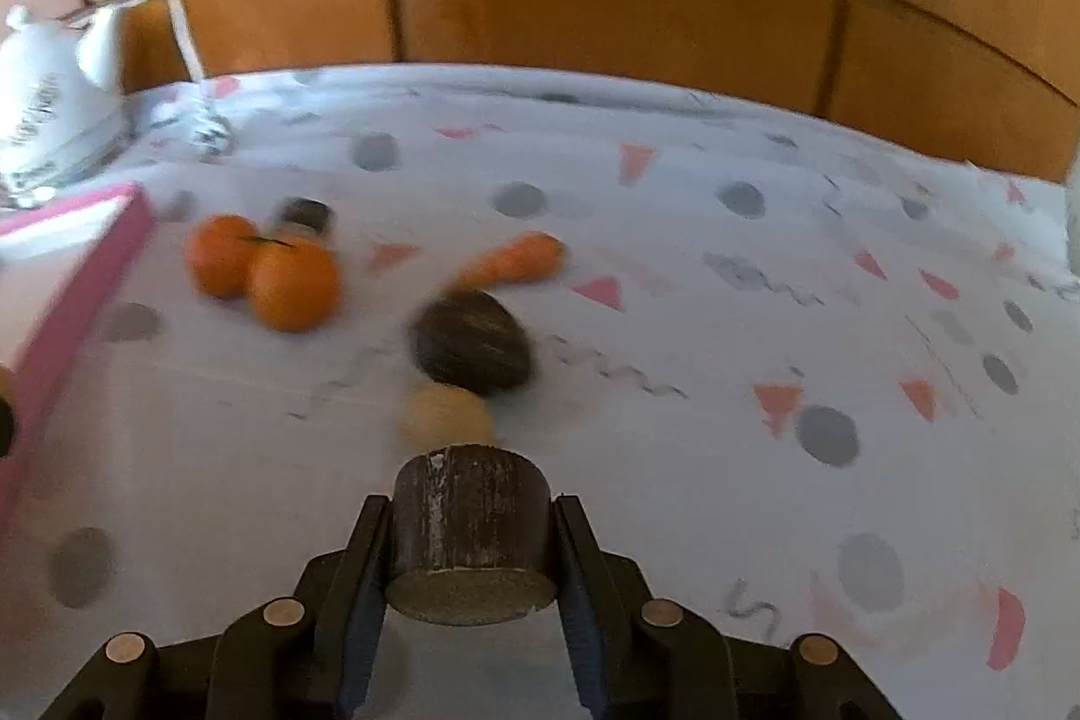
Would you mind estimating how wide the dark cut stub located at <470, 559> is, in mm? Around 30 mm
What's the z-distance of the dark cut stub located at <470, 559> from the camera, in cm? Around 9.1 cm
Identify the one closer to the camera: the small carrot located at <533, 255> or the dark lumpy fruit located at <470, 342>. The dark lumpy fruit
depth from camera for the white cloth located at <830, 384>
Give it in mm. Around 196 mm
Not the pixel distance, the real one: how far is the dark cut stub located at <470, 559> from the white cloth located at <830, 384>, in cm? Around 19.0 cm
